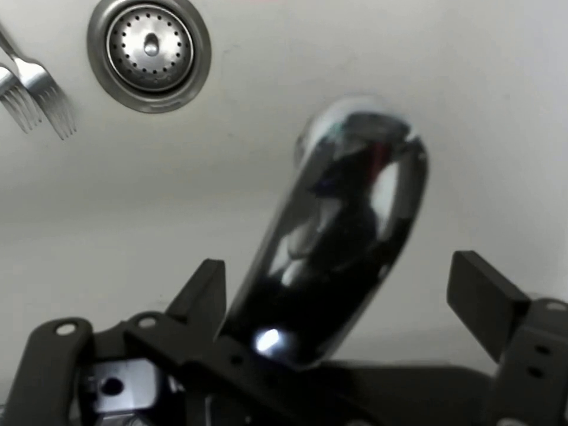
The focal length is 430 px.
Please report the distance between the lens and the spot at pixel x=504, y=32.
A) 76.8cm B) 38.7cm C) 302.3cm D) 152.4cm
B
If you measured from the camera, would the spot at pixel x=145, y=287 or the spot at pixel x=62, y=54 be closer?
A) the spot at pixel x=145, y=287 B) the spot at pixel x=62, y=54
B
Find the distance between the drain strainer at x=149, y=47 and the camera.
A) 14.6cm B) 24.2cm C) 40.1cm
C
